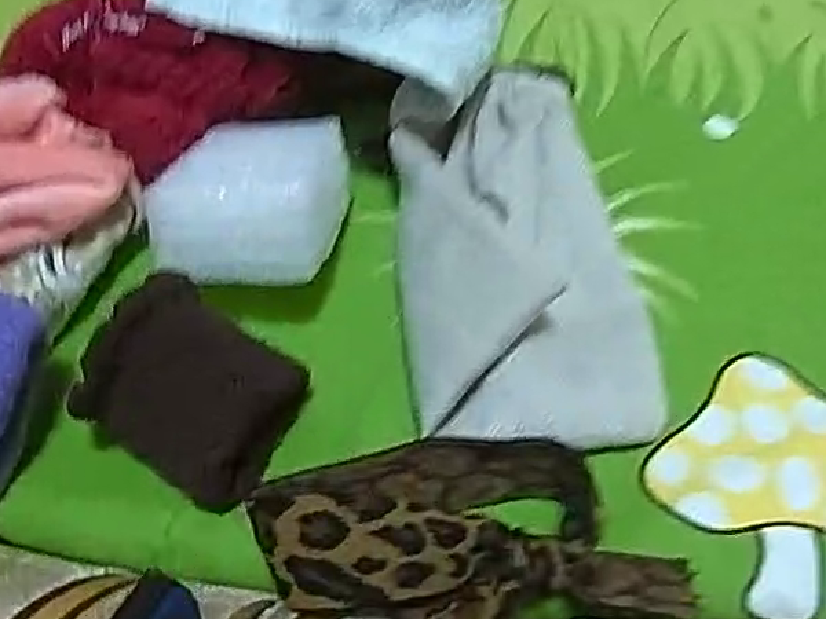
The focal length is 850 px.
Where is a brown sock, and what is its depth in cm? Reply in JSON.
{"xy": [197, 389], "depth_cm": 19.6}
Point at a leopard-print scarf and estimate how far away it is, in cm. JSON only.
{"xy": [408, 539], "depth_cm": 16.4}
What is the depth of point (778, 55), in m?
0.30
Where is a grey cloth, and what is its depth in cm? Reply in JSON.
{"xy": [516, 274], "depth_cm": 21.2}
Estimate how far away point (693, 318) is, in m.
0.23
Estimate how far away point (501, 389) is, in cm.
20.6
